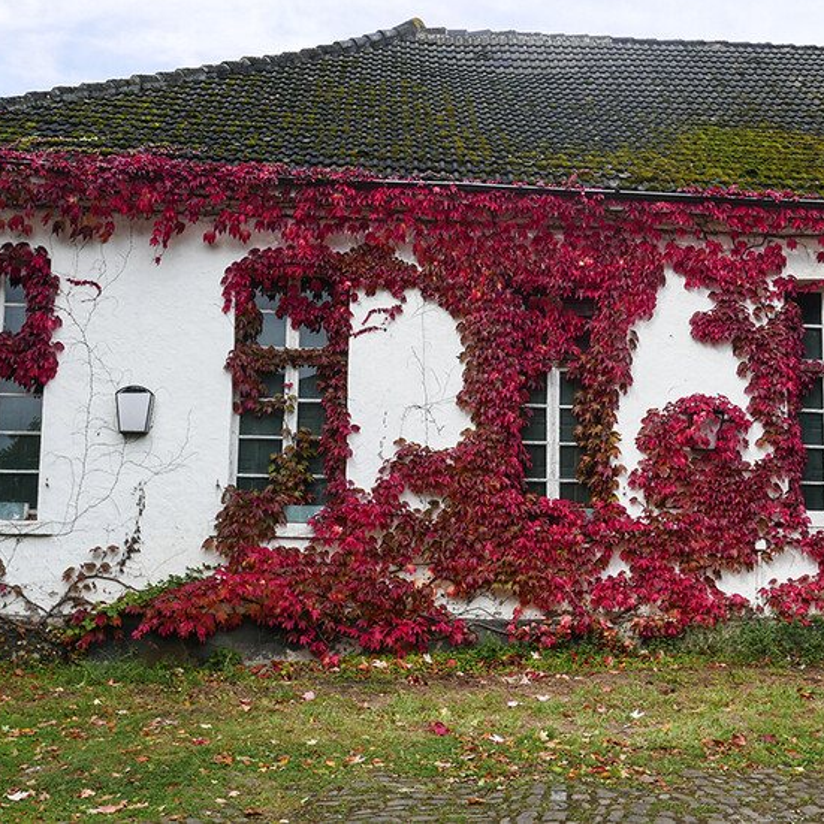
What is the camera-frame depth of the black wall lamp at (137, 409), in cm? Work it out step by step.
Opposite edges: (134, 385), (134, 434)
Physical span parallel to the image plane: about 38.5 cm
Apparent span = 434 - 385 = 49 px
Focal length: about 1040 px
Distance from the camera = focal length * physical span / apparent span = 1040 * 38.5 / 49 = 817.1 cm
